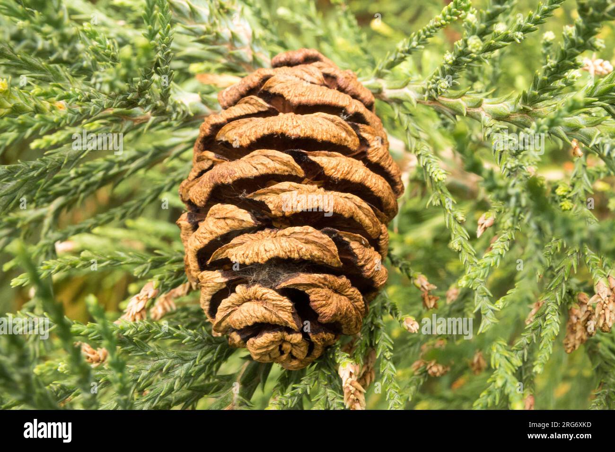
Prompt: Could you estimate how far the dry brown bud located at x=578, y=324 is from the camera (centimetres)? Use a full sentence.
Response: The distance between the lens and the dry brown bud located at x=578, y=324 is 12.1 centimetres.

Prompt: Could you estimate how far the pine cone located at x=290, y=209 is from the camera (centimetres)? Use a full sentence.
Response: The distance between the lens and the pine cone located at x=290, y=209 is 10.8 centimetres.

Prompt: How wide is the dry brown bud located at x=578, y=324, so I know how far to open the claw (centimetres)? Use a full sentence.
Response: For the dry brown bud located at x=578, y=324, the width is 0.5 centimetres.

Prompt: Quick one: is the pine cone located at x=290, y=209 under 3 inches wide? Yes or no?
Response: Yes

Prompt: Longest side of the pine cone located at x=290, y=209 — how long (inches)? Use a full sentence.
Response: At full length, the pine cone located at x=290, y=209 measures close to 2.1 inches.

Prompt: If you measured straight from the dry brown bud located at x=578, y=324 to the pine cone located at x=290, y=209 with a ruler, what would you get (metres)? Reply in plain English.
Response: Straight-line distance, the dry brown bud located at x=578, y=324 to the pine cone located at x=290, y=209: 0.058 metres.

